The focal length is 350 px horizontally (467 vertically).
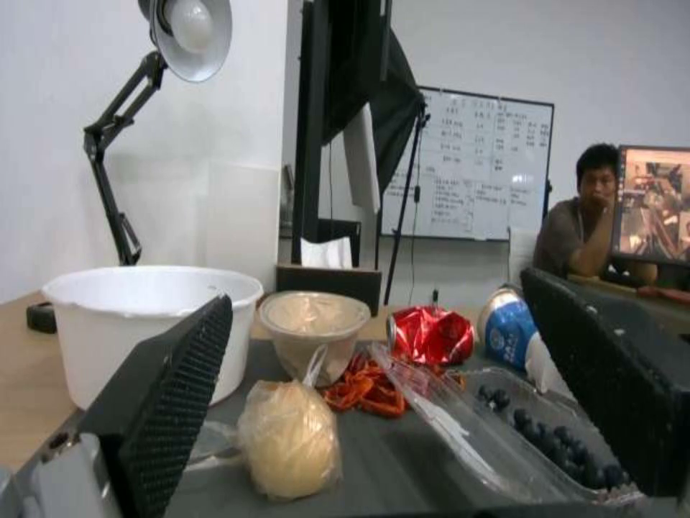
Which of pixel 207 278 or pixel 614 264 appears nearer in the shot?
pixel 207 278

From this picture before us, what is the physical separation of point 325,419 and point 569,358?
8.55 inches

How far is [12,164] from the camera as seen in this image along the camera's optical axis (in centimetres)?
67.4

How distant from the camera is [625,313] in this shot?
8.4 centimetres

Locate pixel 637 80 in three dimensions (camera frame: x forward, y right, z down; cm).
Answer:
(295.6, 249.7, -117.4)

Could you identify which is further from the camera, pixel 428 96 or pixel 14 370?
pixel 428 96

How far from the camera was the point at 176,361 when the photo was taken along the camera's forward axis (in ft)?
0.266

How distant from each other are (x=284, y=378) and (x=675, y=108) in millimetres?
4113

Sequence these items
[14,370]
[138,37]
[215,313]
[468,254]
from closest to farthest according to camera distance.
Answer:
1. [215,313]
2. [14,370]
3. [138,37]
4. [468,254]

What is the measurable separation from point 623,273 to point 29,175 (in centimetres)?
200.1

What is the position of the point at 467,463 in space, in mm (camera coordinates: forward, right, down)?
(251, 88, 108)

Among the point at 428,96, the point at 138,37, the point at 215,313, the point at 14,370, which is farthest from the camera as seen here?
the point at 428,96

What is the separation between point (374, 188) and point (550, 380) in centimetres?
92.3

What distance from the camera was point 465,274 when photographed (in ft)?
10.448

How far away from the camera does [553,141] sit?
2895 millimetres

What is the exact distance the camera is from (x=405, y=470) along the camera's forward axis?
0.304 metres

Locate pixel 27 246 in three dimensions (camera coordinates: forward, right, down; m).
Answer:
(0.697, -0.647, -0.027)

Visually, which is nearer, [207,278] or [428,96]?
[207,278]

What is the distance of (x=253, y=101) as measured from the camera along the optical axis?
75.2 centimetres

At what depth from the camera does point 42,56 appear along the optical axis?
662 mm

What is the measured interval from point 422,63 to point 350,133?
5.192 ft

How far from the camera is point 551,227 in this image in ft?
6.053

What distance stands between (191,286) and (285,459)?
318 millimetres
